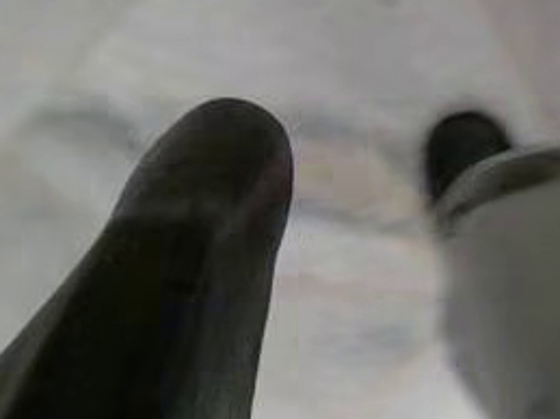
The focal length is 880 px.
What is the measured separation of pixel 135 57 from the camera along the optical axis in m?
0.635

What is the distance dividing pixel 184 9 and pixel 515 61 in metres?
0.235

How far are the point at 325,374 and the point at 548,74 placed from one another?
26.8 cm

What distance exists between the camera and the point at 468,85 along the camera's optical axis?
1.950ft

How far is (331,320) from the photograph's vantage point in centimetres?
63.8

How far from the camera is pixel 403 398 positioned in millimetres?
638

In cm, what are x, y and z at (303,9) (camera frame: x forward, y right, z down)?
(60.7, 1.7, -13.9)

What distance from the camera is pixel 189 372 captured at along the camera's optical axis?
6.6 centimetres

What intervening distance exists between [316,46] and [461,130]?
117 mm

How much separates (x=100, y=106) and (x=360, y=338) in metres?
0.247

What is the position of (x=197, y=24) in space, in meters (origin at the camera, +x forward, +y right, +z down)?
(0.622, -0.056, -0.130)

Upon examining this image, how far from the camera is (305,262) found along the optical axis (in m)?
0.635

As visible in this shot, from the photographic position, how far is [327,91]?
61.3cm

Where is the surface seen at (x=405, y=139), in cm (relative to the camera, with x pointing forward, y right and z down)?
(60.9, 8.8, -4.9)

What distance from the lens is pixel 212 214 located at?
7.9 centimetres

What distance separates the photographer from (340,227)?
24.67 inches
